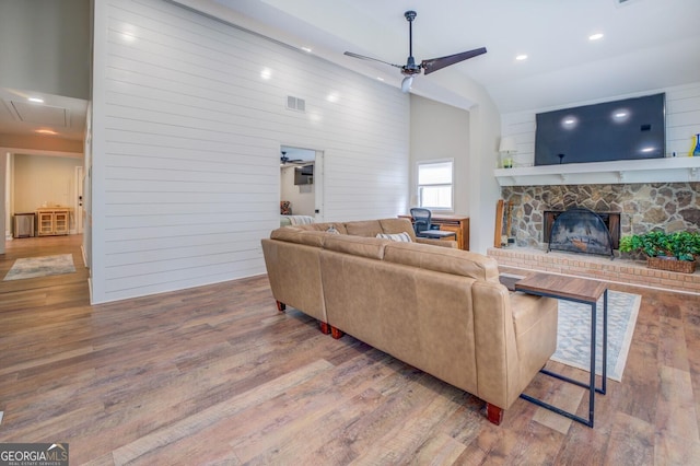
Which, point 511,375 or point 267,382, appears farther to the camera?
point 267,382

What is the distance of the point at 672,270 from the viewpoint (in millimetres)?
4367

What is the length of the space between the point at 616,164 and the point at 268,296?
543 cm

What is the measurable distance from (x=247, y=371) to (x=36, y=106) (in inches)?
209

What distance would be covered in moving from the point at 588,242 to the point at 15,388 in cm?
710

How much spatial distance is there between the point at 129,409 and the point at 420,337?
175 centimetres

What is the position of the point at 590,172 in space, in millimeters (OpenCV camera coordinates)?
(3851, -974, 5215)

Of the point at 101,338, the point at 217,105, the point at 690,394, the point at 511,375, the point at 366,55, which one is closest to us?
the point at 511,375

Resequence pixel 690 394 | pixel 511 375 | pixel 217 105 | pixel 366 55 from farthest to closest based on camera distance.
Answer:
pixel 217 105, pixel 366 55, pixel 690 394, pixel 511 375

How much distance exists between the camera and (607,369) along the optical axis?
2.31 m

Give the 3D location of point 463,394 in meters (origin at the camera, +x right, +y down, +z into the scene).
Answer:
(0.70, 1.00, 2.02)

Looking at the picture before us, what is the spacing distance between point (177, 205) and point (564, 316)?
15.4 ft

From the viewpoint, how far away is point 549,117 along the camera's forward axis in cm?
562

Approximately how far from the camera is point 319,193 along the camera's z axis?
5.99 m

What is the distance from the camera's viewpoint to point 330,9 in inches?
129

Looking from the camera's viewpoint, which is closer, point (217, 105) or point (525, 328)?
point (525, 328)

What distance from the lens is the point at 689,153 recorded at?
4461 millimetres

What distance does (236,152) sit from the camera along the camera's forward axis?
477cm

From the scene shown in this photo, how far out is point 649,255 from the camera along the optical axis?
464 centimetres

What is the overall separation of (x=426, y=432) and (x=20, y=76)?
19.0ft

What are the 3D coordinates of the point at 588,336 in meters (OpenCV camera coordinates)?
(2.08, 0.90, 2.83)

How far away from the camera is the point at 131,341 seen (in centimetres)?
277

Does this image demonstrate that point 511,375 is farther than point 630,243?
No
